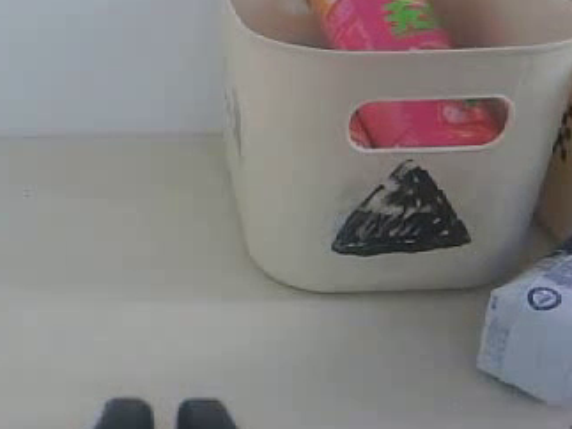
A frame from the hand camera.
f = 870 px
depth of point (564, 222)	0.539 m
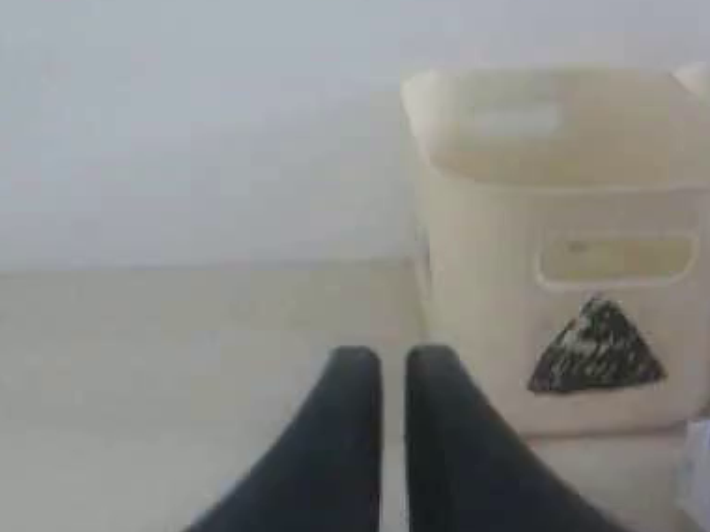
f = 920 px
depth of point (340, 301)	0.640 m
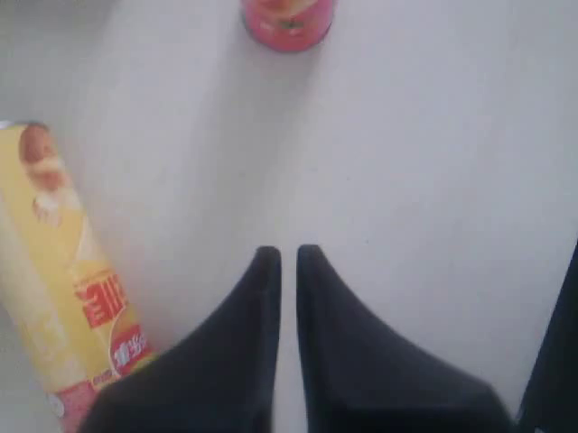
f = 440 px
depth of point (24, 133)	0.274 m
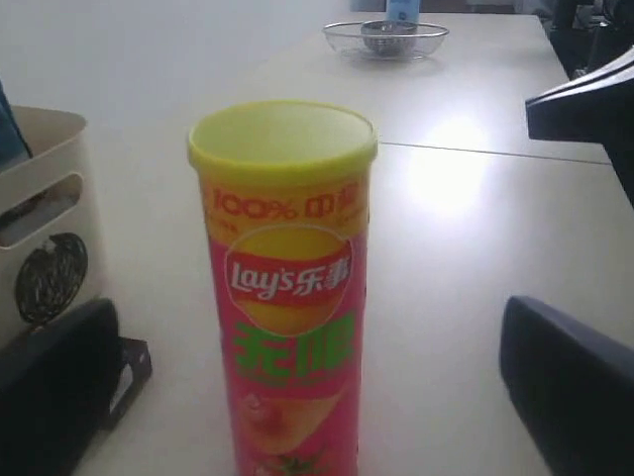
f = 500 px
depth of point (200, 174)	0.168 m
